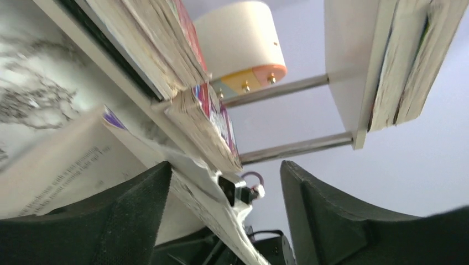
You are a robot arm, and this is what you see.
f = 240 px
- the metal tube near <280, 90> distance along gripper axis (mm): 347
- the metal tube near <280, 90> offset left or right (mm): 111 to the right
